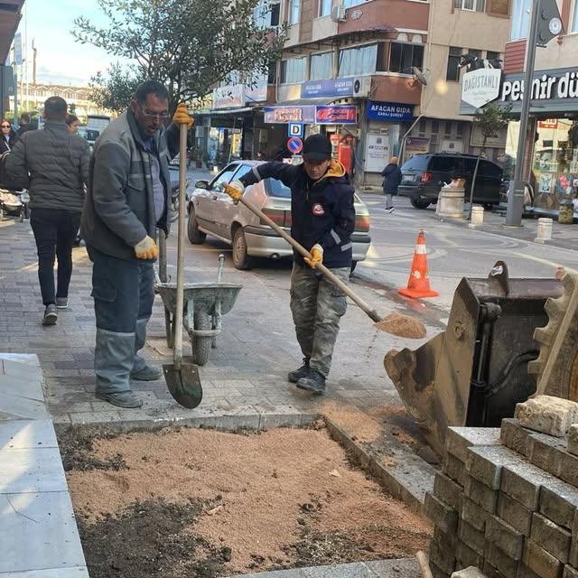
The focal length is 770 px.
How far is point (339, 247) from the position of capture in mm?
5566

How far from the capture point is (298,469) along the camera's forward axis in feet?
14.1

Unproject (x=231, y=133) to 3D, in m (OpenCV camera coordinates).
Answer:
(-4.38, -11.90, 59.03)

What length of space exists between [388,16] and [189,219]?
2505 centimetres

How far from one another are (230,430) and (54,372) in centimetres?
152

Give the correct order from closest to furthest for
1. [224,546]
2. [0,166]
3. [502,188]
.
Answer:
[224,546] → [0,166] → [502,188]

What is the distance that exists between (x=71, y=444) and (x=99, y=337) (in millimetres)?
843

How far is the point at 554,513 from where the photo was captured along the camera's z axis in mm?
2348

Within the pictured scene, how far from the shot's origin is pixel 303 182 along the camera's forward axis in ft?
18.3

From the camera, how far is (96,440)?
14.6 ft

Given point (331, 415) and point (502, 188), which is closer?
point (331, 415)

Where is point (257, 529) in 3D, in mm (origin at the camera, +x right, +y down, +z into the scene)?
(-144, 1114, 3576)

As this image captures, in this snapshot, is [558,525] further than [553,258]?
No

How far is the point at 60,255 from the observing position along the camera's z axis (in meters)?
7.33

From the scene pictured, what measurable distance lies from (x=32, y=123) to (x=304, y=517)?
16.4 meters

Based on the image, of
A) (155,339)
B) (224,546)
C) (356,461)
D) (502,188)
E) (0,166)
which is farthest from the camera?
(502,188)

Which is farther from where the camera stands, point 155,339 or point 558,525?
point 155,339

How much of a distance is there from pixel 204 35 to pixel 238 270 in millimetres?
3372

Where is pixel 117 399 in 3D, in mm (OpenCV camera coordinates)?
(-1081, 699, 4879)

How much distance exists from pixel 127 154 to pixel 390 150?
33.7 meters

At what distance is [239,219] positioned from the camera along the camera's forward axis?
11.5 meters

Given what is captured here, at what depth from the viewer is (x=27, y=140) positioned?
7129 mm

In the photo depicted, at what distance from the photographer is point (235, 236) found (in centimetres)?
1179
